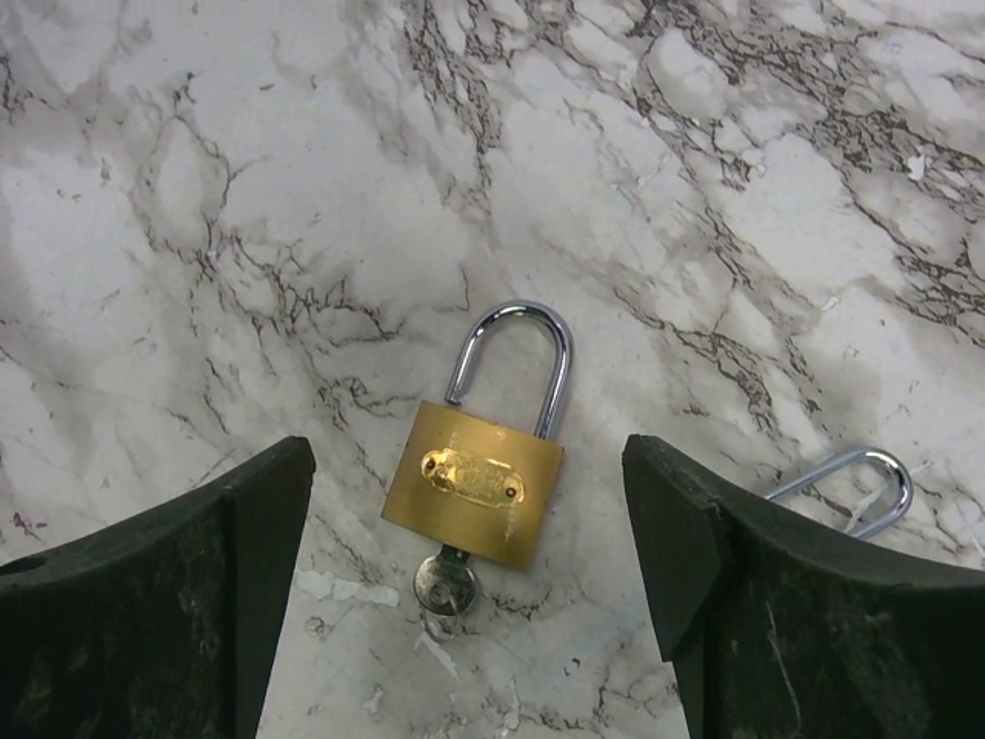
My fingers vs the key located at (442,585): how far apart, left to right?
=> Something like 0.4 in to the left.
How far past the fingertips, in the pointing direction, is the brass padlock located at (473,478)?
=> About 0.4 in along the axis.
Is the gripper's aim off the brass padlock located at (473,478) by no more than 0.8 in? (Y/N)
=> N
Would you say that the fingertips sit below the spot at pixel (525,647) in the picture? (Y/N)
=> N.
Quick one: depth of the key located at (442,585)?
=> Somewhere near 7.4 in.
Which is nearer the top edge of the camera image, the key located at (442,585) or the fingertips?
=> The fingertips are closer to the top edge than the key located at (442,585).
